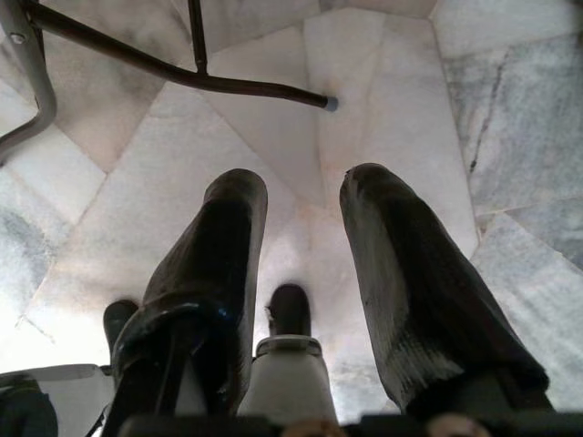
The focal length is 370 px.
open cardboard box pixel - Not in view.
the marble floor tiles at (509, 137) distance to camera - 69 centimeters.
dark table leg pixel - (229, 82)
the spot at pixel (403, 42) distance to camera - 70 centimeters.
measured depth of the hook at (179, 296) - Not in the image.
